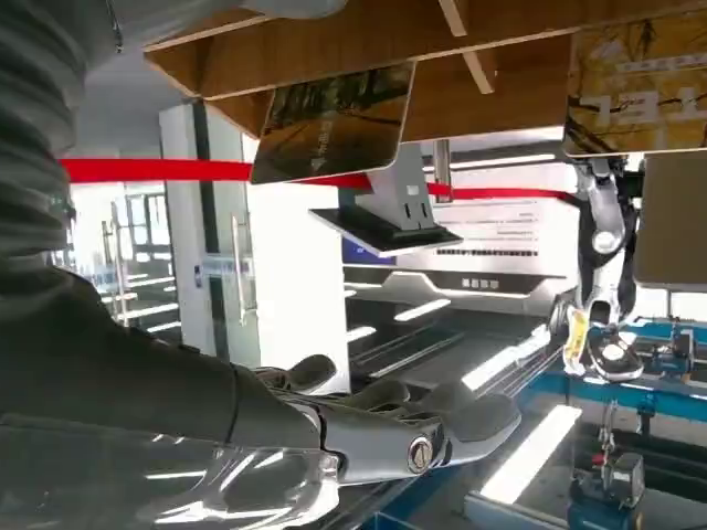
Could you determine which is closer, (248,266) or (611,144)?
(611,144)

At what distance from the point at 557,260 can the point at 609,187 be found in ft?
19.060

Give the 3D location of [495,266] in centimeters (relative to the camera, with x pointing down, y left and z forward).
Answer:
(2.8, -235.9, 778.8)

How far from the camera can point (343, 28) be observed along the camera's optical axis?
5.82 inches

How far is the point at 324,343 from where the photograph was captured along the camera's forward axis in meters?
4.026

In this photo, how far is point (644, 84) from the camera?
0.103m

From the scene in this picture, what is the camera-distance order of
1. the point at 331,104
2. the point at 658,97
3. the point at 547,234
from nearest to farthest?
the point at 658,97 → the point at 331,104 → the point at 547,234

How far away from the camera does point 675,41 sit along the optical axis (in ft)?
0.336

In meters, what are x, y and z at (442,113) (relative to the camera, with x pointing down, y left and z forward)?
(-0.052, -0.031, 0.163)

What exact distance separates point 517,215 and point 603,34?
778.3 centimetres

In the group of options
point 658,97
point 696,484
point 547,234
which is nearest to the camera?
point 658,97

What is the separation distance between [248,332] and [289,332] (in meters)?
0.316

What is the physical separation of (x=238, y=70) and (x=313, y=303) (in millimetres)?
3780

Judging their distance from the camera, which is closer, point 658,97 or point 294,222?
point 658,97

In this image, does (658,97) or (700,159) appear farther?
(700,159)

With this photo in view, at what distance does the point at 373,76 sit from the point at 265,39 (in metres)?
0.047

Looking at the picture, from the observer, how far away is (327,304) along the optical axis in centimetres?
404.8

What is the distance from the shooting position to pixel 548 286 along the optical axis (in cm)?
716.5

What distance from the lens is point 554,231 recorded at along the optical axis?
277.87 inches

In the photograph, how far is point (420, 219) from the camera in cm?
152.2

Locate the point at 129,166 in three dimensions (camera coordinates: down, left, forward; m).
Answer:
(-0.201, 0.453, 1.009)

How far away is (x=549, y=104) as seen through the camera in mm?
144
